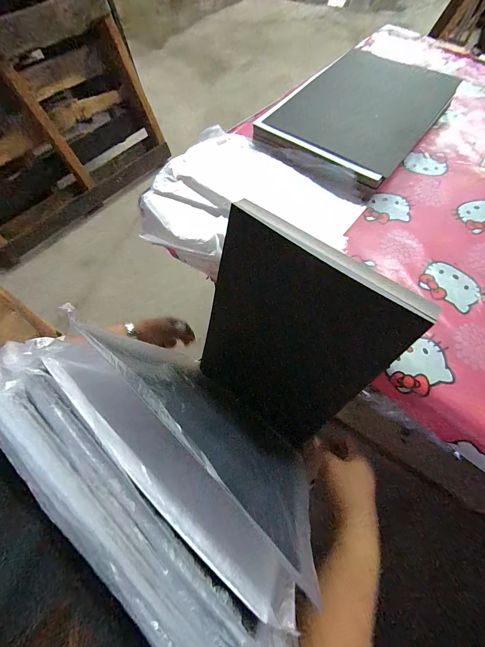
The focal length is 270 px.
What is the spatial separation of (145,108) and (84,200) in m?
0.597

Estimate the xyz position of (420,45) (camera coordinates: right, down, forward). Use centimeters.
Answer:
(46.6, -72.5, 71.8)

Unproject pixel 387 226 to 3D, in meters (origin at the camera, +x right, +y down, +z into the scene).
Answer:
(0.235, -0.157, 0.445)

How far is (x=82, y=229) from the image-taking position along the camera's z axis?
1477 millimetres

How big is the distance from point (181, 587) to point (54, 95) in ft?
5.832

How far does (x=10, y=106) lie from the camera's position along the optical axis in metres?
1.119

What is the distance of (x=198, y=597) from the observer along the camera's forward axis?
0.171 meters

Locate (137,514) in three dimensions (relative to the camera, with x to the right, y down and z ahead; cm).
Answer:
(-7.3, 13.3, 19.1)

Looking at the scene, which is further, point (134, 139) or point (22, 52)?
point (134, 139)

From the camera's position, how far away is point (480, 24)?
58.22 inches

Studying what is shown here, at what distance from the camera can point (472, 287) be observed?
0.393 metres

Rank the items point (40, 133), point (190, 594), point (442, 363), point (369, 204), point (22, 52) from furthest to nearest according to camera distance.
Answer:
point (40, 133) > point (22, 52) > point (369, 204) > point (442, 363) > point (190, 594)

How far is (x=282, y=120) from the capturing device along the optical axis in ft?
1.685

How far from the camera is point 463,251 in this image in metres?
0.423

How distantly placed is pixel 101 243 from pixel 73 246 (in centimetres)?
14.0

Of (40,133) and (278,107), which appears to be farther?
(40,133)

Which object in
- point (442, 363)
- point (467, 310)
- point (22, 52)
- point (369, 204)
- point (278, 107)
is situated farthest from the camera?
point (22, 52)

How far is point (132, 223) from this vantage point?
1.527 metres

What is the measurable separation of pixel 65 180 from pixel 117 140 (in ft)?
1.192

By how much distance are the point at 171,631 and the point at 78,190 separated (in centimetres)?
170.9

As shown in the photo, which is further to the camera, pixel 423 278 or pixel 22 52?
pixel 22 52

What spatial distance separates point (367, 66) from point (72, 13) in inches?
48.07

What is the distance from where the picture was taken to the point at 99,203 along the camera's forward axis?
145.9 cm
